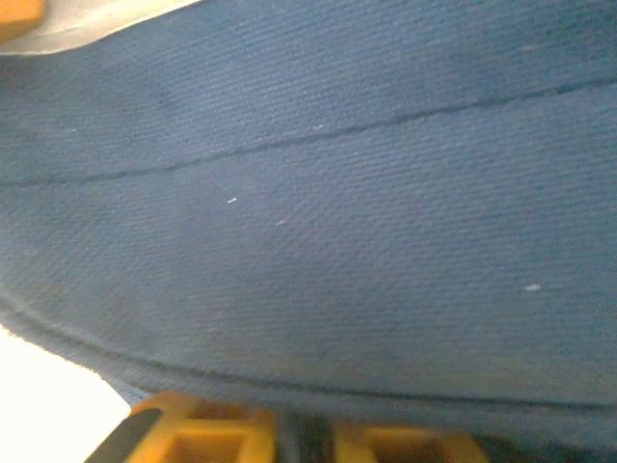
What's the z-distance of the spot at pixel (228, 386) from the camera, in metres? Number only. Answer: 0.07
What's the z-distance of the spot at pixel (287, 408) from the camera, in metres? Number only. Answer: 0.07
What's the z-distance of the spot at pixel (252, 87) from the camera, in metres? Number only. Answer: 0.09
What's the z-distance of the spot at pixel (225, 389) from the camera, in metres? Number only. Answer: 0.07
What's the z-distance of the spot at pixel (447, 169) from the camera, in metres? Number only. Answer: 0.07
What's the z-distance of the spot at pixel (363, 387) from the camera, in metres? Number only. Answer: 0.07
